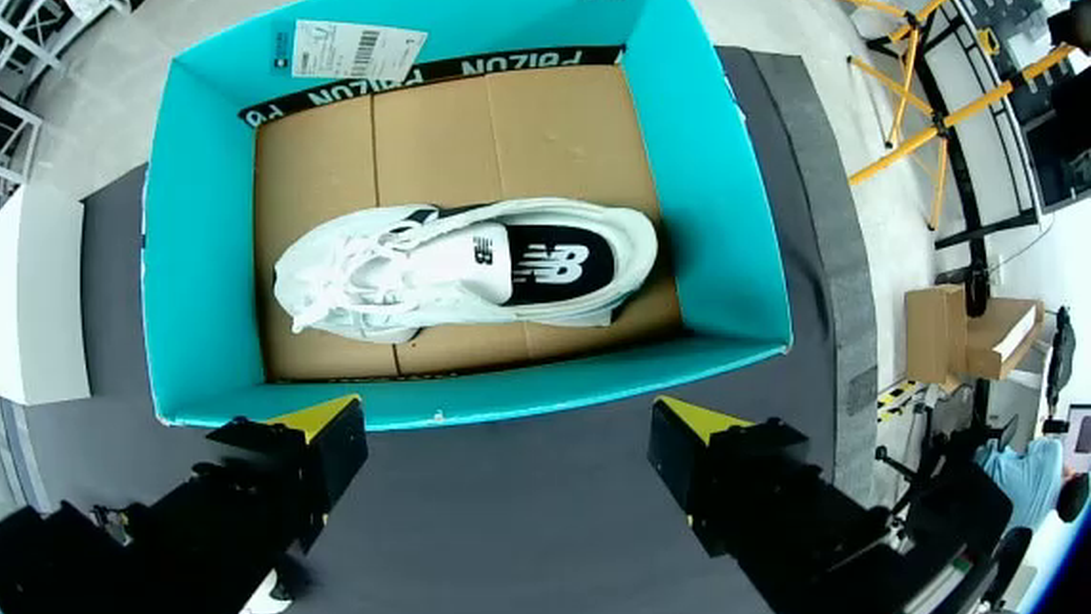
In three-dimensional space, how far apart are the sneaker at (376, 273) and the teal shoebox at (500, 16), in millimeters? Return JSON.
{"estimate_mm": 220}
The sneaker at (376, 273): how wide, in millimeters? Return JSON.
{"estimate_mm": 73}
